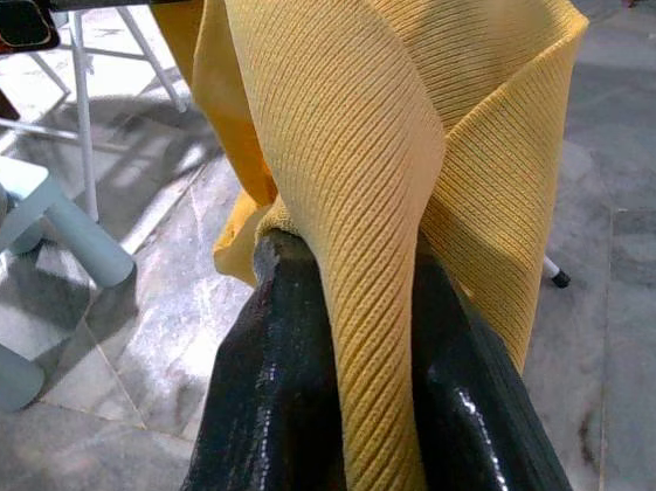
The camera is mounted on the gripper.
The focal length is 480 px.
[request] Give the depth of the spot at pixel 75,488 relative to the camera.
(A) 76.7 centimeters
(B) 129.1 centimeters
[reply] A
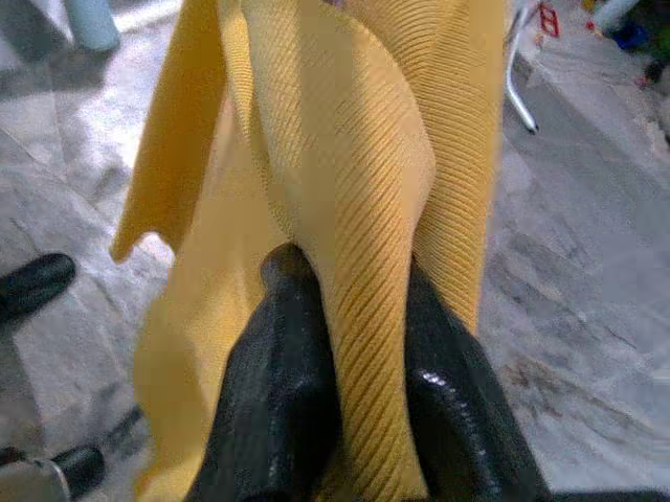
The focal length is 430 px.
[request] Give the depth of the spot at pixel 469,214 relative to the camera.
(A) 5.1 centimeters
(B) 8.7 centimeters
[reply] B
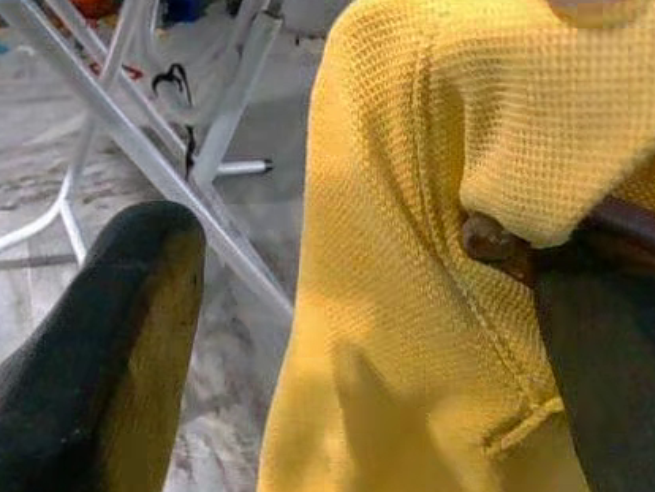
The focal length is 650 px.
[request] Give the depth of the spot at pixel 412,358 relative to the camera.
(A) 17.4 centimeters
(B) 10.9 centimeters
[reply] B
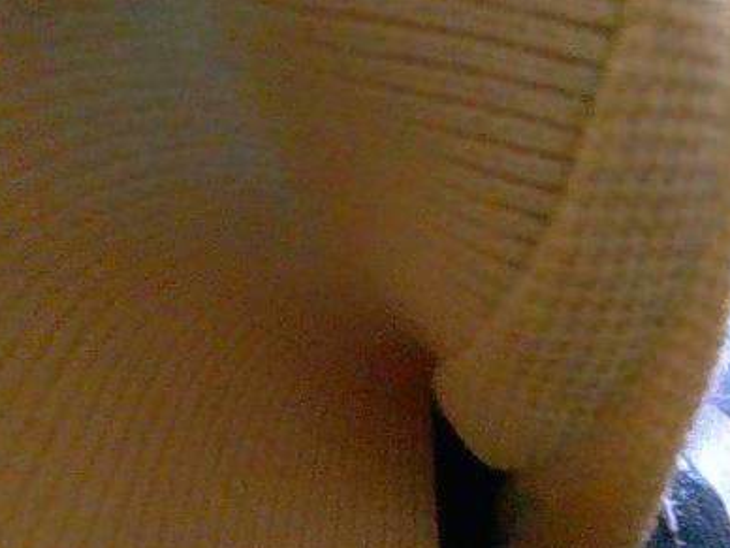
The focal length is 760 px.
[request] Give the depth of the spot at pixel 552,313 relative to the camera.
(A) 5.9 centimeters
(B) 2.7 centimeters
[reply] A
